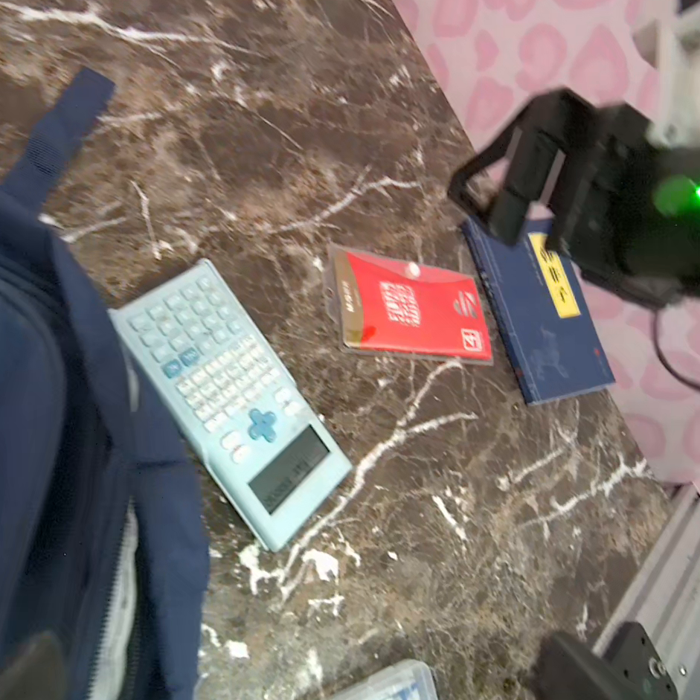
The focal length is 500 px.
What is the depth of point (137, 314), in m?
0.292
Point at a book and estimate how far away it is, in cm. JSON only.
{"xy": [534, 287], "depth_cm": 52.0}
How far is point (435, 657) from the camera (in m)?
0.336
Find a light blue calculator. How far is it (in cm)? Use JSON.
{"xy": [262, 442], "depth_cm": 30.8}
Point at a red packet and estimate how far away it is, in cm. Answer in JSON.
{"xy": [405, 309], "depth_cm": 41.6}
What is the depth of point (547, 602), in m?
0.401
